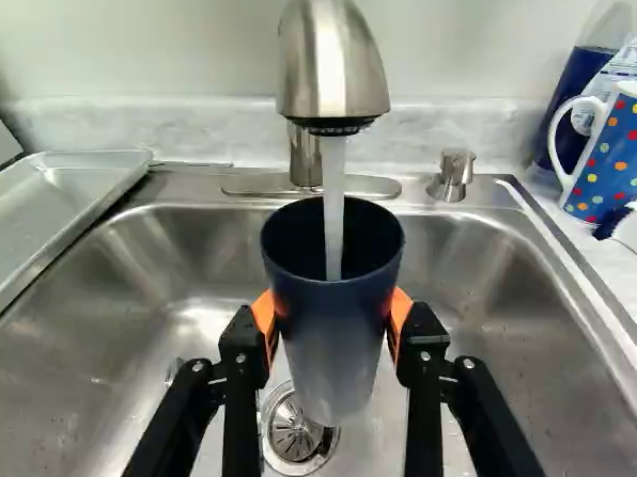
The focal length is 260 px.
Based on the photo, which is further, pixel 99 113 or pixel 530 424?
pixel 99 113

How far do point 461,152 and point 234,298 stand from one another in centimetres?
41.2

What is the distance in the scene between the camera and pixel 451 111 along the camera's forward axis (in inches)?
14.48

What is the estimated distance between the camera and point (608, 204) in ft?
0.91

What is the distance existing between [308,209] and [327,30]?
0.306 ft

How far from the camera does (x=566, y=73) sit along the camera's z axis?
298 mm

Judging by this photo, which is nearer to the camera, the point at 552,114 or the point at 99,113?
the point at 552,114

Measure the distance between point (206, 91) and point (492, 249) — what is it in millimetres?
470

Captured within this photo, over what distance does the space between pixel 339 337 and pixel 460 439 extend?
0.32 meters

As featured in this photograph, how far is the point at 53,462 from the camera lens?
262 millimetres

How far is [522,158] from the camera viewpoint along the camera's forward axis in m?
0.39

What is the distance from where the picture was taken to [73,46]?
377mm

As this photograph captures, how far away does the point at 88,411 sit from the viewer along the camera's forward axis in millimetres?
308

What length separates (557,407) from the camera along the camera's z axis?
226mm

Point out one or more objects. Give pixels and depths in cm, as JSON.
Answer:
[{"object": "polka-dot mug", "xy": [620, 157], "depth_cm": 25.2}, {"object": "cup", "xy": [331, 327], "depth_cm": 12.6}, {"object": "tray", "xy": [48, 209], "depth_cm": 36.9}, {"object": "faucet", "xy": [333, 61], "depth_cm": 10.6}, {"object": "sink basin", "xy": [534, 377], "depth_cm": 26.0}]

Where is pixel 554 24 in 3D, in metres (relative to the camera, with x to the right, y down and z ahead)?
(0.301, -0.275, 0.308)

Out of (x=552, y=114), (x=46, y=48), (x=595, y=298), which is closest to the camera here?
(x=595, y=298)

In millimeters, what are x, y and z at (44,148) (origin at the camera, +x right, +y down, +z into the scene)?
(-477, -156, 458)
